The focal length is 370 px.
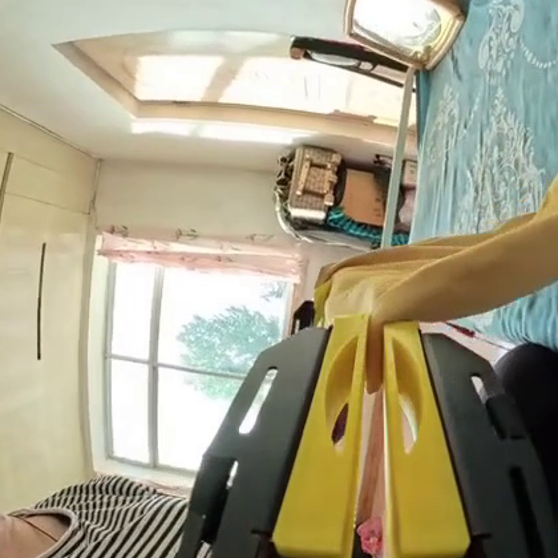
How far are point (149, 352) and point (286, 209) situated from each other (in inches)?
90.68

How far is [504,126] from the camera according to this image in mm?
691

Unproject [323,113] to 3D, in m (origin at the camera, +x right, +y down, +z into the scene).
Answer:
(0.277, -1.218, 2.626)

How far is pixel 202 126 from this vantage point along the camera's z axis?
9.433 feet

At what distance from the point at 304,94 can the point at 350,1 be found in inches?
46.75

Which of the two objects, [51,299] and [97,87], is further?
[51,299]

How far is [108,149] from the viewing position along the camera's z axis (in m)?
3.58

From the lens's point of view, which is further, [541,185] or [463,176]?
[463,176]

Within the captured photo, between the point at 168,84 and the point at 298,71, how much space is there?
3.103 ft

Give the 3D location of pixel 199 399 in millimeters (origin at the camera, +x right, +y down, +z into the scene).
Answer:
(-943, 1332, 4134)

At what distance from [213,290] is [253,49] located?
2581mm

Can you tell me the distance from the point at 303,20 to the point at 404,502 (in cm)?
184.8

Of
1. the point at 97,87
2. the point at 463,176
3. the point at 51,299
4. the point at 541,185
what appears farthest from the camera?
the point at 51,299

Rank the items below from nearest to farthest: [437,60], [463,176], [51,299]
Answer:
[463,176] < [437,60] < [51,299]

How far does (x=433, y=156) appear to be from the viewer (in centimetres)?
127.6

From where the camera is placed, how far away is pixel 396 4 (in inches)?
44.46

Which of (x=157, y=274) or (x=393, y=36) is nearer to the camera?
(x=393, y=36)

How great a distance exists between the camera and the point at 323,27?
4.902ft

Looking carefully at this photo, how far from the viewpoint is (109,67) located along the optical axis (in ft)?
7.08

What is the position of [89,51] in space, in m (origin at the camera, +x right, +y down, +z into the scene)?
(-1.194, -1.359, 1.938)

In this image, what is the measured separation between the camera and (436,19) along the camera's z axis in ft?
3.67

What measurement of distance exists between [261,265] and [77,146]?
224.1 cm

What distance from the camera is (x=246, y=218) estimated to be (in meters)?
3.78
